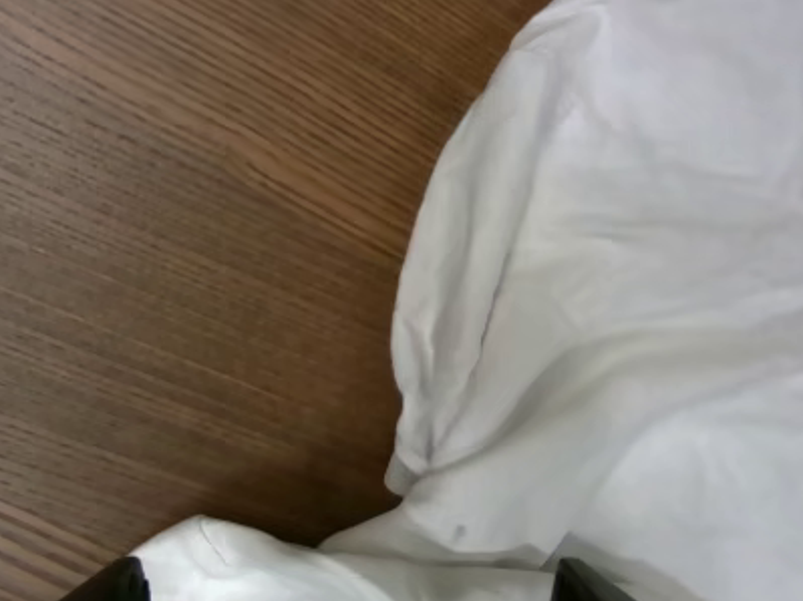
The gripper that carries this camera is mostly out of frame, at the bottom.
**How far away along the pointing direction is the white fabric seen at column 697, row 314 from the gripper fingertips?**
approx. 14 cm

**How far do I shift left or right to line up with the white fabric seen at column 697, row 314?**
12 cm to the right

